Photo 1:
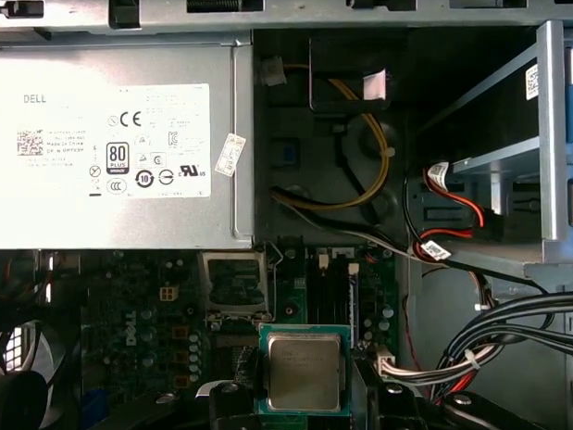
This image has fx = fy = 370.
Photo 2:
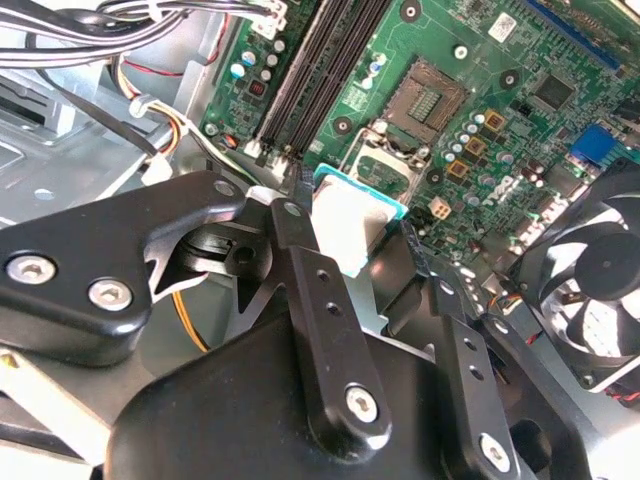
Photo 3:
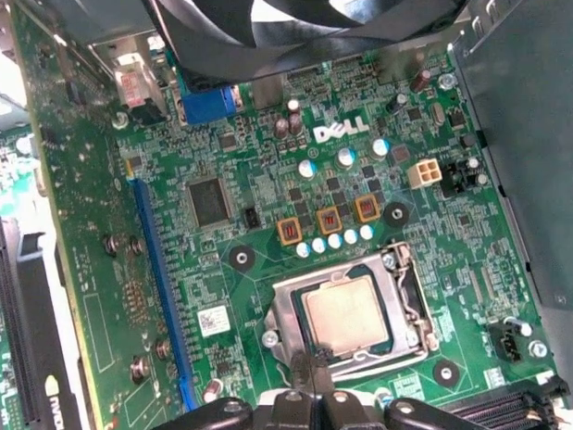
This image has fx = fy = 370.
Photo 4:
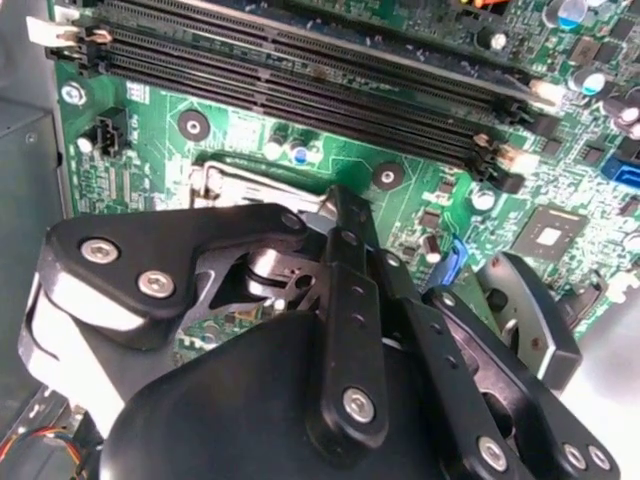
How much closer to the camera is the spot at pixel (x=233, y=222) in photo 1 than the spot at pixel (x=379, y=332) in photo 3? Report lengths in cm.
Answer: 2.4 cm
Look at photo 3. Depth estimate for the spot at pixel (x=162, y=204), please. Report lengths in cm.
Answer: about 17.0 cm
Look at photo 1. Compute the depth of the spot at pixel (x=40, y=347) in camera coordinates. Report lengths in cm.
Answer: about 21.0 cm
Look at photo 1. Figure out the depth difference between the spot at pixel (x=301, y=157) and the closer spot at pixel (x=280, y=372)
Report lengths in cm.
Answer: about 14.0 cm
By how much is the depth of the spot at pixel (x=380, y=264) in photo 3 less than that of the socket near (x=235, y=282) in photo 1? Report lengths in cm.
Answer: 11.2 cm
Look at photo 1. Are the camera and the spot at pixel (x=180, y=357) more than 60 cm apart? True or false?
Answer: false
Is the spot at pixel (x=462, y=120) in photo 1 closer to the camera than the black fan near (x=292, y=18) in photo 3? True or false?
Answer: false
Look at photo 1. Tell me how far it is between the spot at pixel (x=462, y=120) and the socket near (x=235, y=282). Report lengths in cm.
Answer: about 18.7 cm
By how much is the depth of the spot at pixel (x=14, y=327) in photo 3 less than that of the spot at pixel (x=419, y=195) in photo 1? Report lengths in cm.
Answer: 12.9 cm
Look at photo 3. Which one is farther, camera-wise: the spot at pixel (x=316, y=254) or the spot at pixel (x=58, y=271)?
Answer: the spot at pixel (x=316, y=254)
